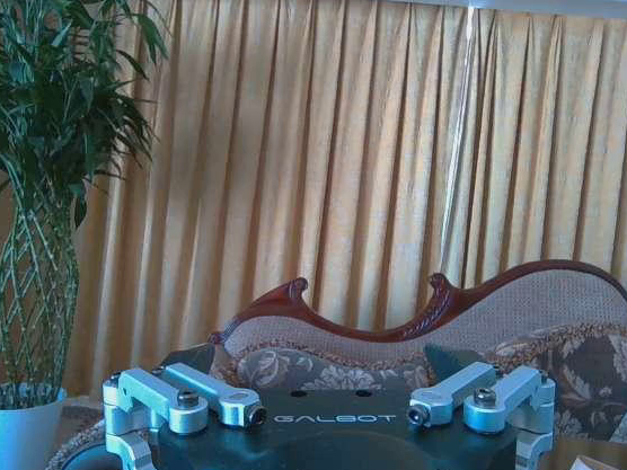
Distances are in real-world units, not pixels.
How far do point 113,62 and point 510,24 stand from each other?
1.984 m

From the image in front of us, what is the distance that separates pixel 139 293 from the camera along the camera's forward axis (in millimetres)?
2311

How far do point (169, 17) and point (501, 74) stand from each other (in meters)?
1.777

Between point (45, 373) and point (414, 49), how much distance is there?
90.41 inches

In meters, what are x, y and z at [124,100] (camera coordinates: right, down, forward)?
(-0.759, -0.539, 1.769)

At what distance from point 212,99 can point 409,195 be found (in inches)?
45.40

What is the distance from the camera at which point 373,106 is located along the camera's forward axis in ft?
7.730

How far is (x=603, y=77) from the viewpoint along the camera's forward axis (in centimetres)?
238.7

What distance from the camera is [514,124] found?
2378 mm

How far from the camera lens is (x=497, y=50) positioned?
2.383 m

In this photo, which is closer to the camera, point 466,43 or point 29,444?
point 29,444

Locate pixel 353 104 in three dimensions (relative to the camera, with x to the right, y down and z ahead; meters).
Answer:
(0.208, -0.683, 2.353)

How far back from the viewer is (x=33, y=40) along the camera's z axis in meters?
1.575

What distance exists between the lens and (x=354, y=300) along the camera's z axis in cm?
232.9

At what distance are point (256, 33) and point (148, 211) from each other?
1103 millimetres

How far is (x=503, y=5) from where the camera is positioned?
232.1cm

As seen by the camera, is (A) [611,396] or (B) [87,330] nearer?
(A) [611,396]

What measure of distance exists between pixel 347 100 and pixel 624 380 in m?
1.699

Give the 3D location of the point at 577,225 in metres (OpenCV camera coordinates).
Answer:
(1.387, -0.046, 2.369)

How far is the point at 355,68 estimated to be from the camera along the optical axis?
7.742 ft

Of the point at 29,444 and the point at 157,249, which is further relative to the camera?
the point at 157,249
